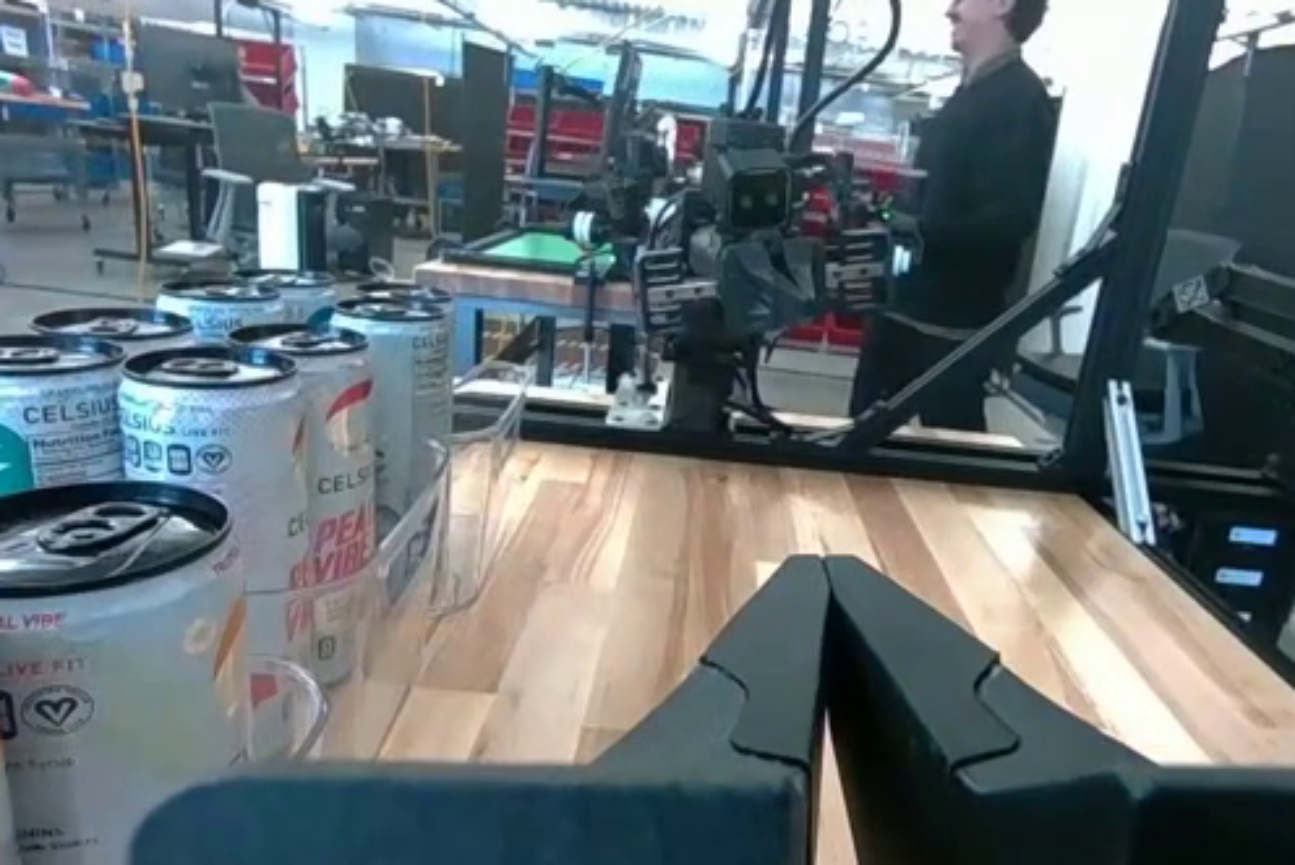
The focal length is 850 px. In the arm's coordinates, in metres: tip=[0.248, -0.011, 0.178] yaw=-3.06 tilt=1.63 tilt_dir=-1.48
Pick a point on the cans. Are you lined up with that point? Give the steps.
Cans: pixel (71, 560)
Going straight down, the gripper lands: below the image
Error right in the image: about -0.151 m
Error up in the image: about 0.060 m
Image right, in the arm's axes = (cos(yaw), sin(yaw)) = (cos(-3.06), sin(-3.06)) = (-0.997, -0.082)
Image up, in the arm's axes = (-sin(yaw), cos(yaw)) = (0.082, -0.997)
Move = error right * image right + error up * image up = -0.151 * (-0.997, -0.082) + 0.060 * (0.082, -0.997) = (0.155, -0.047) m
New position = tip + move = (0.248, -0.011) + (0.155, -0.047) = (0.403, -0.058) m
Distance to move = sqrt(0.155^2 + (-0.047)^2) = 0.162 m
Lined up (within 0.02 m)? 0.162 >= 0.02, so no
